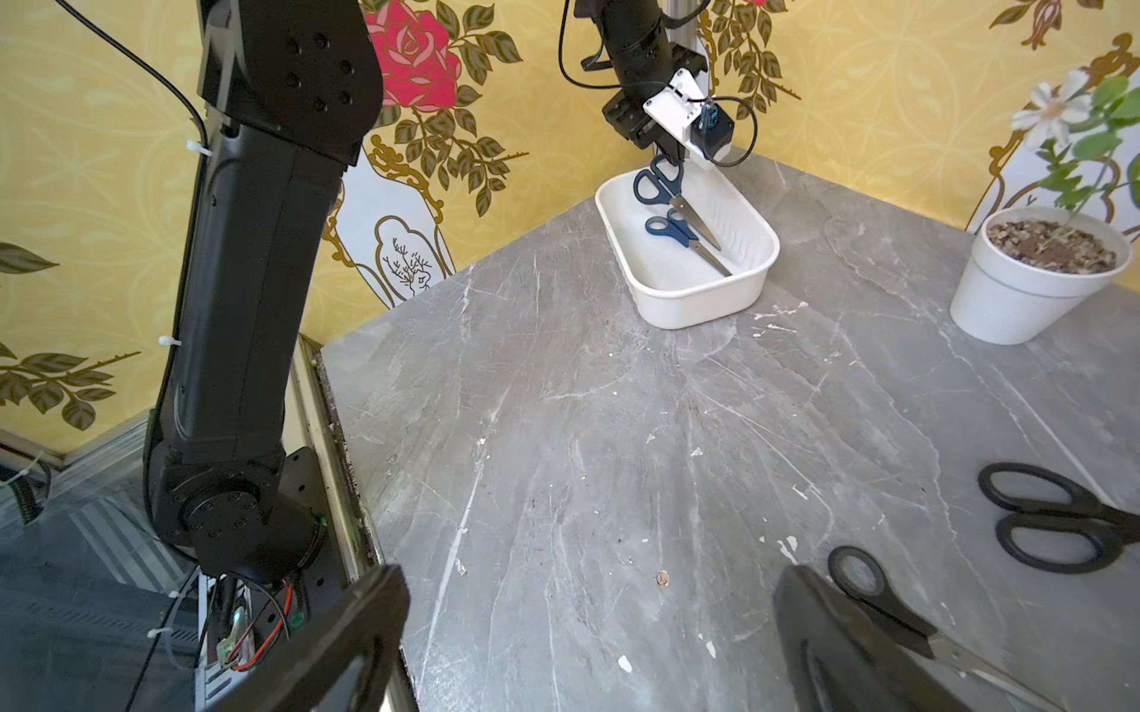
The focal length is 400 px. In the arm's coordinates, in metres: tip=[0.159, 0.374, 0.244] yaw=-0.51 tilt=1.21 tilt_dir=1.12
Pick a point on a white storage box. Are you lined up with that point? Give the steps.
White storage box: pixel (683, 295)
Where the gripper would land if it went straight down: (639, 693)
Offset right in the image ~ 0.077 m
Offset up in the image ~ 0.294 m
Image right, in the arm's axes = (cos(yaw), sin(yaw)) = (cos(-0.51), sin(-0.51)) = (0.873, -0.488)
Image up, in the arm's axes = (-sin(yaw), cos(yaw)) = (0.488, 0.873)
Move = offset right * image right + offset up * image up = 0.077 * (0.873, -0.488) + 0.294 * (0.488, 0.873) = (0.211, 0.219) m
Target = tip + move = (0.159, 0.374) + (0.211, 0.219) = (0.370, 0.593) m
Length of the move = sqrt(0.211**2 + 0.219**2) = 0.304 m
Lined up (within 0.02 m)? 0.304 >= 0.02, so no
